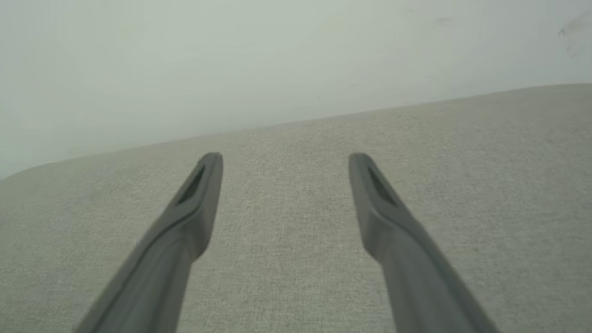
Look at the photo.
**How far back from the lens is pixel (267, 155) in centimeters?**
41.8

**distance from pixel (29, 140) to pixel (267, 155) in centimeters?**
77.6

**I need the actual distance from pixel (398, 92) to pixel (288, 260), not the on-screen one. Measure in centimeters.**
44.9

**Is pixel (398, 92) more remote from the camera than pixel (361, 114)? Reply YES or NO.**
YES

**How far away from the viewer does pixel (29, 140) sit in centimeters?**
80.1

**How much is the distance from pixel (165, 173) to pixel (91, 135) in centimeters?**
46.6

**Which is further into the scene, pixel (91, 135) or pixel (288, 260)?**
pixel (91, 135)

